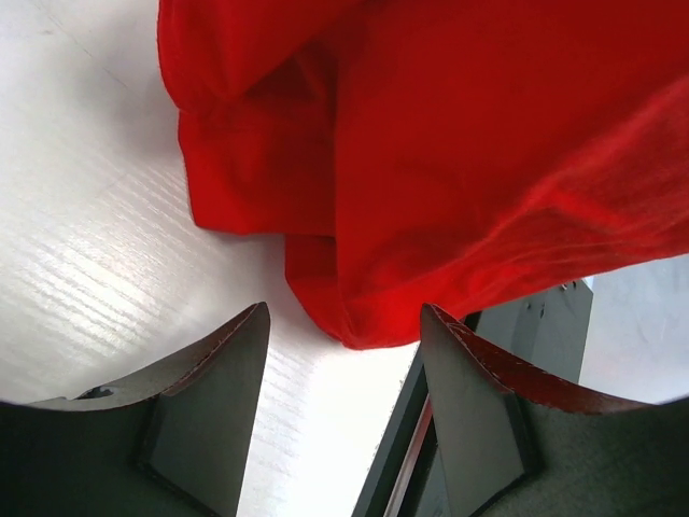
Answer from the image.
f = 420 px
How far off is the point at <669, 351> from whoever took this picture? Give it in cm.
Close to 48 centimetres.
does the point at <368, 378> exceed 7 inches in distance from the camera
Yes
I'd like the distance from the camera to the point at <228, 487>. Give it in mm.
Maybe 101 millimetres.
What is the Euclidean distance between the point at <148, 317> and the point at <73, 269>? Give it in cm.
Looks like 3 centimetres.
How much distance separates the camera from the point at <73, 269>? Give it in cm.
I'd estimate 16 centimetres.
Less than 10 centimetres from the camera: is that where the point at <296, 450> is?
No
